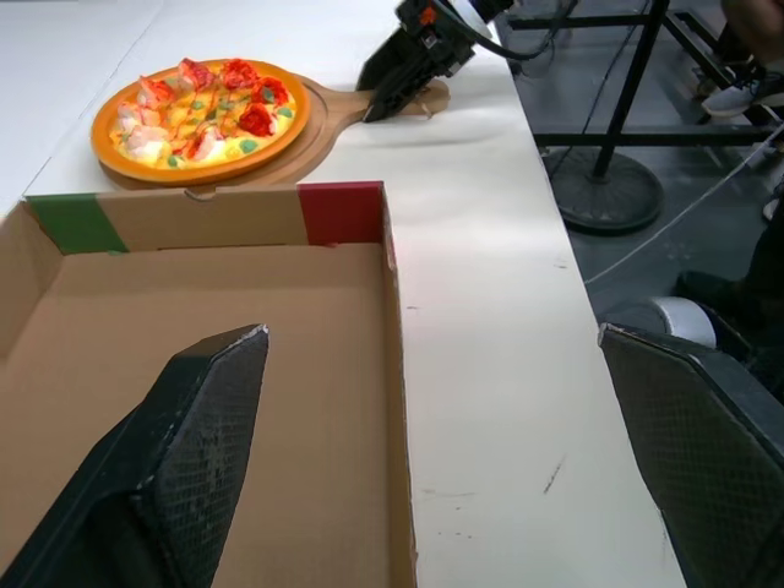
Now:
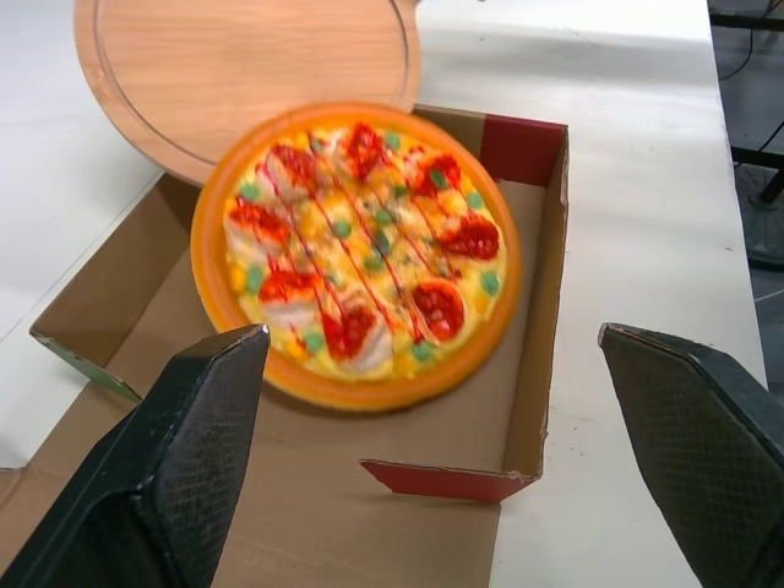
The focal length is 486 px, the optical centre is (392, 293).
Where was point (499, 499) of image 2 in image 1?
out of view
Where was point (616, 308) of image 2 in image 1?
[473, 356]
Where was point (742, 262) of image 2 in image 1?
[578, 277]
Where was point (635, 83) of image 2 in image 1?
[447, 112]
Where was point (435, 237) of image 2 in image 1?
hidden
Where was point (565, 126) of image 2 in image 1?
[381, 182]
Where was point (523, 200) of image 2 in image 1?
[359, 260]
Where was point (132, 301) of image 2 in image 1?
out of view
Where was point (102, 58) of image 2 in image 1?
out of view
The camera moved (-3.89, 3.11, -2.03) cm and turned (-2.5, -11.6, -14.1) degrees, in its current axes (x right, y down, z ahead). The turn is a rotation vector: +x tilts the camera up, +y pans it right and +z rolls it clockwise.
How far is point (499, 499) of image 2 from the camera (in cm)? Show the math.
Same point in image 1: out of view, so can't triangulate
Depth ≈ 20.2 cm
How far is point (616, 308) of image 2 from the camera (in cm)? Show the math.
Same point in image 1: (473, 356)
Lens distortion: small
Without the rotation = (473, 356) rotated by (2.5, 11.6, 14.1) degrees = (561, 369)
Disparity in y = 369 - 308 = 61 px
Pixels from centre = 369 - 293 = 76 px
Depth = (focal length · move down - pixels from centre · move ahead) / disparity = (486 · 3.11 - 76 · (-2.03)) / 61 = (1511.46 - (-154.28)) / 61 = 1665.74 / 61 = 27.3 cm
